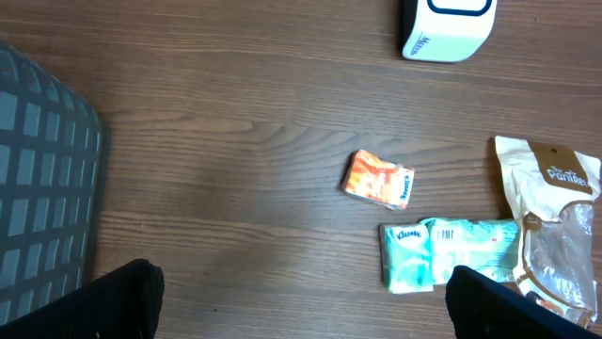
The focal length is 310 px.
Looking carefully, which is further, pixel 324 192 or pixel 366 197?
pixel 324 192

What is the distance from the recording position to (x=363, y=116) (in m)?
0.388

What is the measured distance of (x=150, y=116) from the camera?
37.0 cm

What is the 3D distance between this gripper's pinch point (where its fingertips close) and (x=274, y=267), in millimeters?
283

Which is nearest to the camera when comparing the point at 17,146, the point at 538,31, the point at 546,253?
the point at 17,146

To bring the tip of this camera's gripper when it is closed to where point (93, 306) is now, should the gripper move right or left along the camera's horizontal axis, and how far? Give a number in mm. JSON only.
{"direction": "left", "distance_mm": 47}

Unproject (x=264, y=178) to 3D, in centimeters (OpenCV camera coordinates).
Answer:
(-4.6, 1.0, 37.2)

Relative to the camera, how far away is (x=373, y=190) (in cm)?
34.9

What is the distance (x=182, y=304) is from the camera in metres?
0.354

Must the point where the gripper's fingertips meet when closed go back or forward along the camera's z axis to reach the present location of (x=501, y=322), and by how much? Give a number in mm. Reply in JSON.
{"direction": "back", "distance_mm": 24}

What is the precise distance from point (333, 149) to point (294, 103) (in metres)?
0.075

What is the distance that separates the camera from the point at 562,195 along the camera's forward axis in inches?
13.80

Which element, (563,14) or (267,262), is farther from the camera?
(563,14)

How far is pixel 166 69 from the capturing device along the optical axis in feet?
1.235

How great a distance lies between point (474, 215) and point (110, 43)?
19.83 inches

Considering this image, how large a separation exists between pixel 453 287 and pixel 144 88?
39.4cm

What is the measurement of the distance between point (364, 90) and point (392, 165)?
10.4 cm

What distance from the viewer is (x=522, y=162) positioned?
0.364 m

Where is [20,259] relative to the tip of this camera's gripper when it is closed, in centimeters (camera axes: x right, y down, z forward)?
(-20.6, 3.1, 12.6)

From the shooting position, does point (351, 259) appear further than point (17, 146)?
Yes

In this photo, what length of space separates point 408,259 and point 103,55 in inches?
17.39

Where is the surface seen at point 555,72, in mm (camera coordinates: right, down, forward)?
(343, -133, 410)

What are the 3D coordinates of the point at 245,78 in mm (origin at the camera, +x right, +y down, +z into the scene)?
(-72, -115, 382)

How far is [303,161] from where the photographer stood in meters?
0.377

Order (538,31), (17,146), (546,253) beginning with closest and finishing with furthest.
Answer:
(17,146) < (546,253) < (538,31)

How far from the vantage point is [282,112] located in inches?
15.01

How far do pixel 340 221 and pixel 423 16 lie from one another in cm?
25.1
